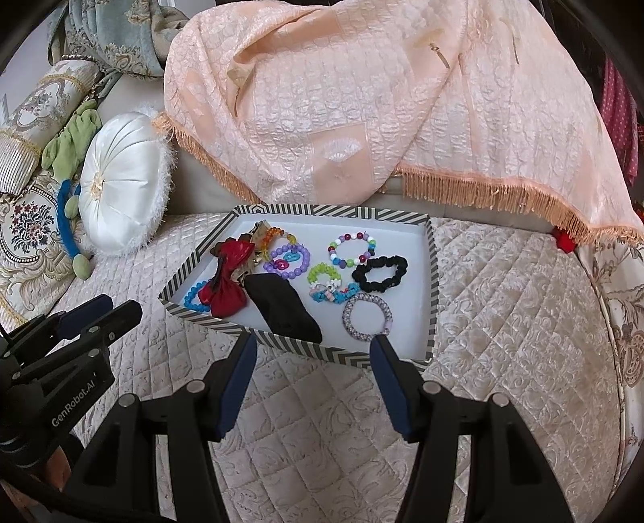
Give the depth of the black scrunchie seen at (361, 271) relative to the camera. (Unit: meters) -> Estimated at 0.301 meters.
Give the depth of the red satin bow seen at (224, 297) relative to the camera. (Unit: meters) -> Estimated at 0.289 meters.
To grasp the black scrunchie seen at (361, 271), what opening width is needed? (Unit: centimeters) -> Just about 6.6 centimeters.
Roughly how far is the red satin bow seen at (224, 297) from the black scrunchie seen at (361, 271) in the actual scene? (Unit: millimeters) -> That's roughly 171 millimeters.
